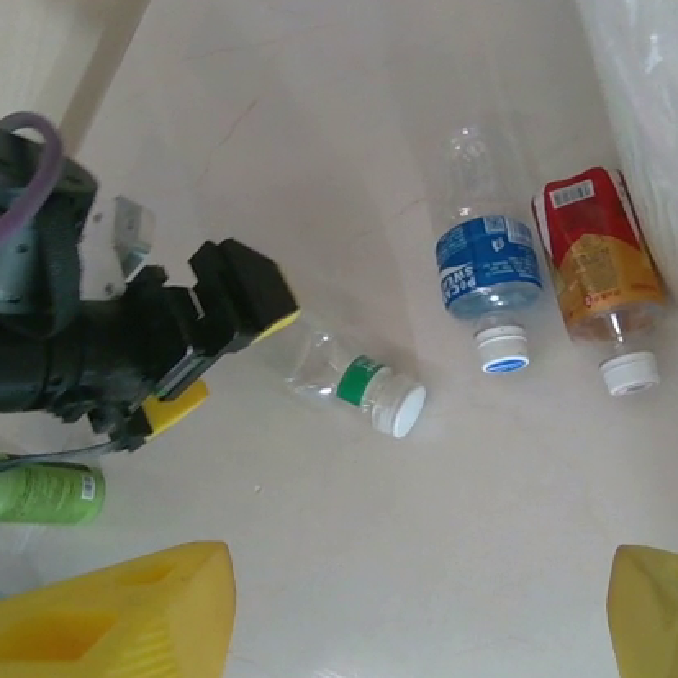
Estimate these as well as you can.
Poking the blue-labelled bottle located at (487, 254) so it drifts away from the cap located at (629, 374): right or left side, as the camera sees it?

right

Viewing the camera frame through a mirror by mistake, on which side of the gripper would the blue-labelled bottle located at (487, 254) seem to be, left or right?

left

